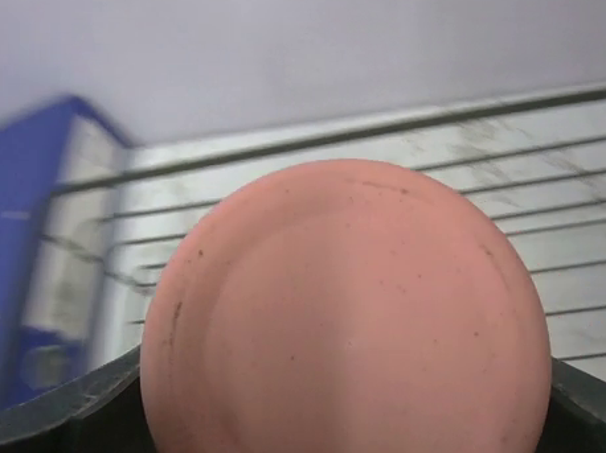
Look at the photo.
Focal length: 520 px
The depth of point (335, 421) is 3.0 in.
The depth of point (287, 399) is 3.0 in.
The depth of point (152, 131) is 19.9 in.
